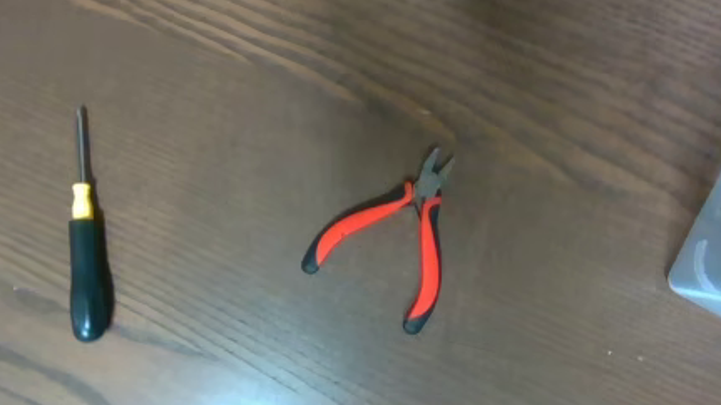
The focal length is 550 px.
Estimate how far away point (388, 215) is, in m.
0.332
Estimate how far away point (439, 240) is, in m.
0.331
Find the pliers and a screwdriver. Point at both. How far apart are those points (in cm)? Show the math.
Pliers: pixel (417, 193), depth ≈ 32.8 cm
Screwdriver: pixel (89, 270), depth ≈ 33.8 cm
Offset in the image plane ≈ 20.7 cm
Depth offset = 33.8 − 32.8 = 1.0 cm
Total distance = √(offset in the image plane² + depth offset²) = √(20.7² + 1.0²) = 20.7 cm
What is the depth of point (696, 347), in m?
0.314
